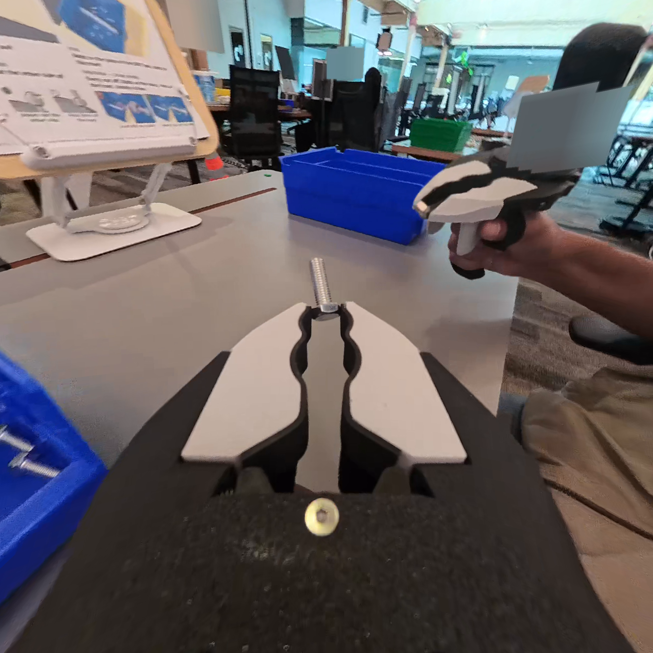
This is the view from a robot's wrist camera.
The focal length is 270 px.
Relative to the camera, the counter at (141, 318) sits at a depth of 0.303 meters.
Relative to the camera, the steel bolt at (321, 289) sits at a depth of 0.131 meters.
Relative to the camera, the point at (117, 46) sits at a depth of 0.365 meters.
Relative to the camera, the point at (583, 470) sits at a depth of 0.292 meters.
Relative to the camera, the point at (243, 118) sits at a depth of 2.470 meters.
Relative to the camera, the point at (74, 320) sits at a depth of 0.292 meters.
